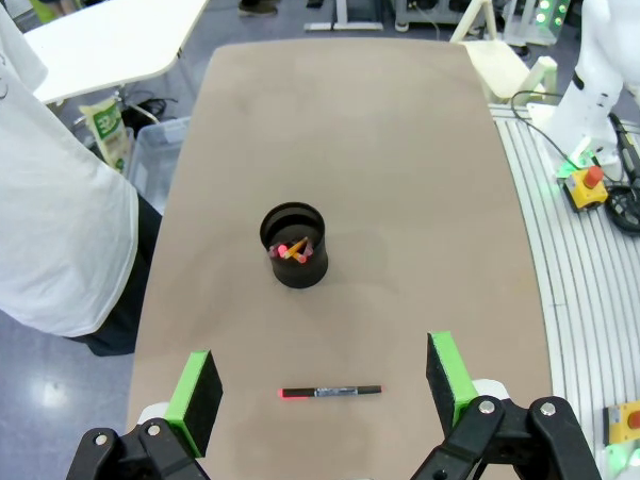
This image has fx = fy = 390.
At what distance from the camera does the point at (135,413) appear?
The z-distance from the camera to the point at (135,413) is 471 millimetres.
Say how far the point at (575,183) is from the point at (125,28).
The estimated distance from the point at (125,28) to the point at (575,183) is 1313 millimetres.
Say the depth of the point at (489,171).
The distance from the camera to the point at (489,171) comes out to 624 millimetres.
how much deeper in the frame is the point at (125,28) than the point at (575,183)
The range offset of the point at (125,28) beyond the point at (575,183) is 274 millimetres.
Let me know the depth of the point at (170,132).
From where the picture was taken, the point at (170,132) is about 1872 millimetres away.
